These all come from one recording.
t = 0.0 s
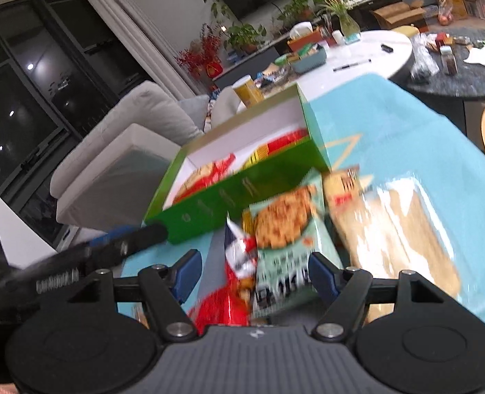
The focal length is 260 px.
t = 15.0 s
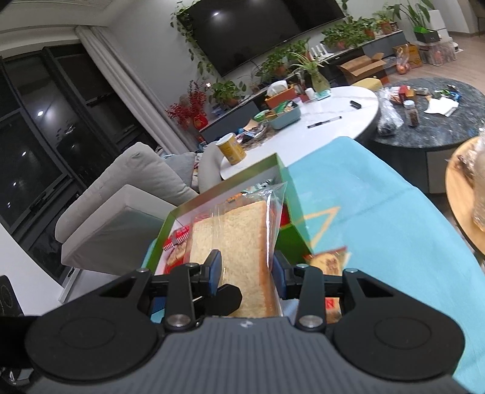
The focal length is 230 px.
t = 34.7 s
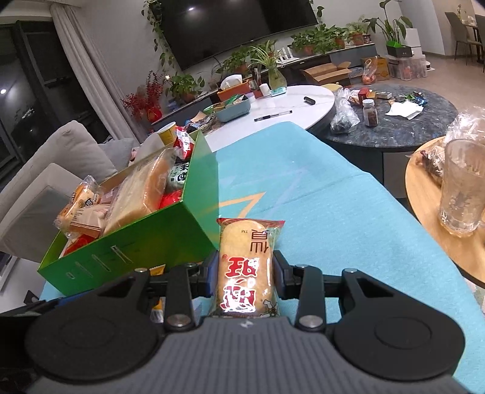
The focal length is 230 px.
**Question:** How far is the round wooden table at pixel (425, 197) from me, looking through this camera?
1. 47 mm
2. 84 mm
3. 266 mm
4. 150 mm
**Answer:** 3

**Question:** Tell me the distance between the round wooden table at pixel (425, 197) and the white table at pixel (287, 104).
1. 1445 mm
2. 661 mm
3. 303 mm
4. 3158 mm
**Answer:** 2

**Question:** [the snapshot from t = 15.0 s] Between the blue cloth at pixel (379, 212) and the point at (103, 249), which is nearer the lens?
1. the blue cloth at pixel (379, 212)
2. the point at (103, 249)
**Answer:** 1

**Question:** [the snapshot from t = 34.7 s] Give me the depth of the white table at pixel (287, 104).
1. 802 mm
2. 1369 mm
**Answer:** 1

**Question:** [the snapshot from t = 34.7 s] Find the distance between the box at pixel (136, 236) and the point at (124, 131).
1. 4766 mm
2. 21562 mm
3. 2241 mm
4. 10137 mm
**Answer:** 3

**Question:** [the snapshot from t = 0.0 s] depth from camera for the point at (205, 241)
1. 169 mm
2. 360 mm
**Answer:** 2

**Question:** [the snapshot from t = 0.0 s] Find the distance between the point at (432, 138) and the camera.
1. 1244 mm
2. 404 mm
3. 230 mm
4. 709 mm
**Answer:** 3

